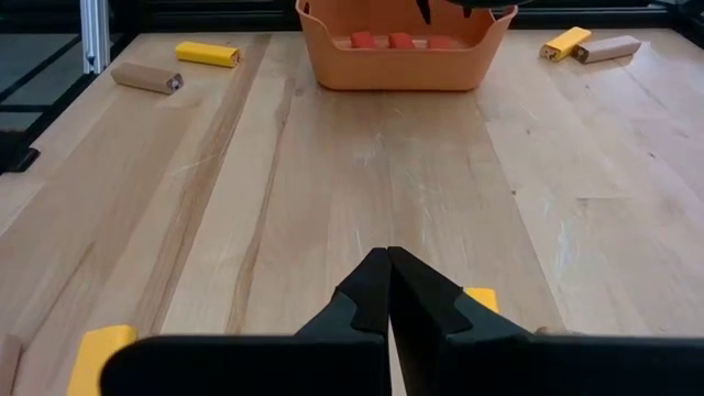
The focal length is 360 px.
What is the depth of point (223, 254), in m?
0.238
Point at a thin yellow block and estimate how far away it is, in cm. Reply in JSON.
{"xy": [558, 47], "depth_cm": 40.3}
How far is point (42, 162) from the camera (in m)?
0.304
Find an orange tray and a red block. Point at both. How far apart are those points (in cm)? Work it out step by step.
Orange tray: pixel (382, 67), depth ≈ 34.3 cm
Red block: pixel (399, 39), depth ≈ 41.9 cm
Gap in the image plane ≈ 6.8 cm
Depth gap = 41.9 - 34.3 = 7.6 cm
Total distance = √(gap in the image plane² + depth gap²) = √(6.8² + 7.6²) = 10.2 cm
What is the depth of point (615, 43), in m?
0.409
